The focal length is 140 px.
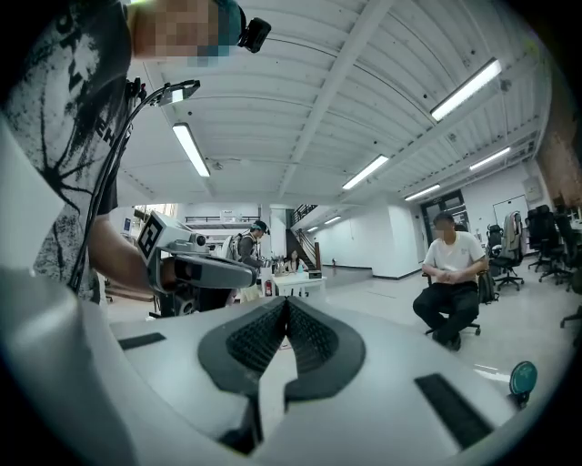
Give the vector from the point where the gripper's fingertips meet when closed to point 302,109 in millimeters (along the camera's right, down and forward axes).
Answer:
(178, -1664, 1379)

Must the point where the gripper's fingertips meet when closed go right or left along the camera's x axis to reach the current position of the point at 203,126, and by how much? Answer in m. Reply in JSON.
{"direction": "left", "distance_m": 1.260}

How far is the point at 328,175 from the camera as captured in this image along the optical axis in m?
3.104

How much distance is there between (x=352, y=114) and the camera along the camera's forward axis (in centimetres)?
150.6

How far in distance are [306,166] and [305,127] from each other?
3.165 ft

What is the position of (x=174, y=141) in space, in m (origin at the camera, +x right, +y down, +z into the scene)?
(-1.862, -1.424, 1.581)

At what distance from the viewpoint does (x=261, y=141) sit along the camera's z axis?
6.626 feet

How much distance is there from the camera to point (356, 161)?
8.507 feet

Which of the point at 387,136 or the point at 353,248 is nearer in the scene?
the point at 387,136

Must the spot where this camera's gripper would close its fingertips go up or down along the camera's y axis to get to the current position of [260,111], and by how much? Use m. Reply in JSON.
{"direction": "up", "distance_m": 1.630}

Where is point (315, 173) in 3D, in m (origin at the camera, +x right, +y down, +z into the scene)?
(0.594, -1.316, 3.032)

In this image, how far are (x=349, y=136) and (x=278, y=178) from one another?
6.041ft

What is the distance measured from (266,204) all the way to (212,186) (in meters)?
1.536

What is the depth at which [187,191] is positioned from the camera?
320.0cm

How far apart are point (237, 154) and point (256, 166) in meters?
0.498

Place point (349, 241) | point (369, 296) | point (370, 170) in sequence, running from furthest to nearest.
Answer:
point (349, 241)
point (369, 296)
point (370, 170)

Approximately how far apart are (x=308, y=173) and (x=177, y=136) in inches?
101.35

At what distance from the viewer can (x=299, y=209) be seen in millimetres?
5641

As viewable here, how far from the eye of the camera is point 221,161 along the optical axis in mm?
2321

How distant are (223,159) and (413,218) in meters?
6.103

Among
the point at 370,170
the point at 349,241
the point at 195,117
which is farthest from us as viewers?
the point at 349,241

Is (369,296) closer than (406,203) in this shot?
Yes

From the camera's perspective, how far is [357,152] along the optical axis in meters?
2.313

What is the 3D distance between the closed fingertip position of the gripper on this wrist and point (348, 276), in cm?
499.5

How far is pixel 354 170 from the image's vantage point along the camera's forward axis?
9.612ft

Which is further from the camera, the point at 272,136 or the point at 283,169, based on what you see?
the point at 283,169

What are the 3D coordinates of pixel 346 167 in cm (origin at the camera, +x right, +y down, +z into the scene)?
(128.5, -141.0, 283.8)
